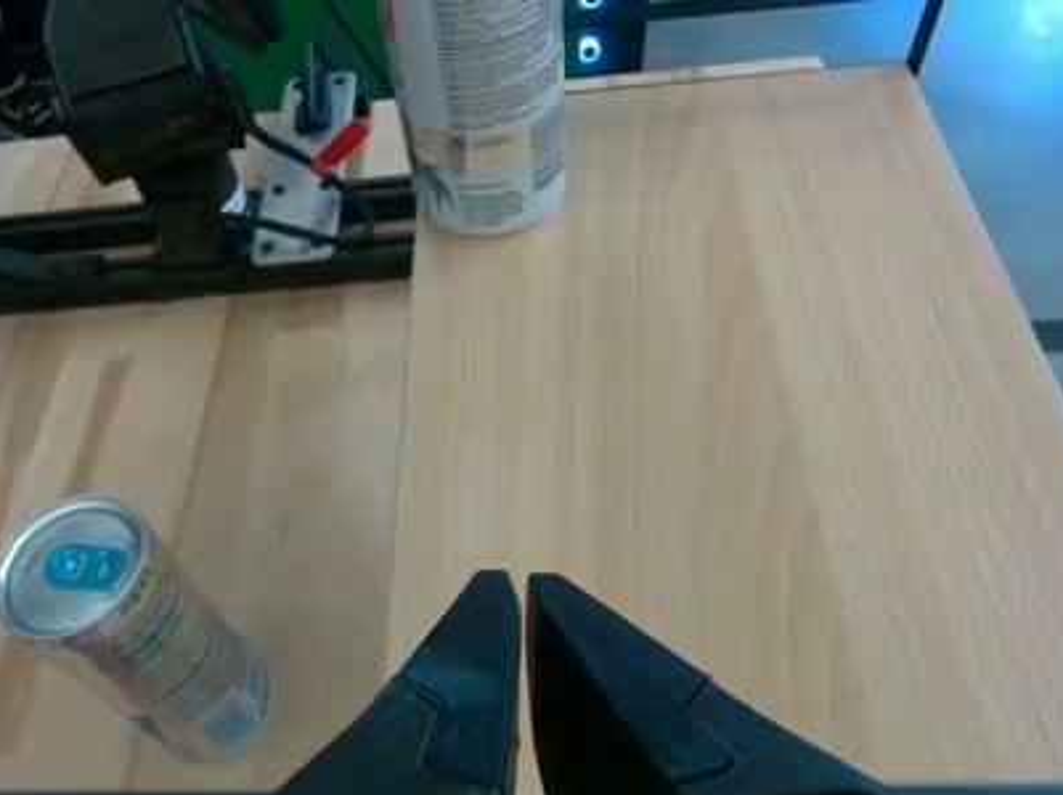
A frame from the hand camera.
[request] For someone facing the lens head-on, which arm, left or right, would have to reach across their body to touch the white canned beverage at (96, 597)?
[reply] left
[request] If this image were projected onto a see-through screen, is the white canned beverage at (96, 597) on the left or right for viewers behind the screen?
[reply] right
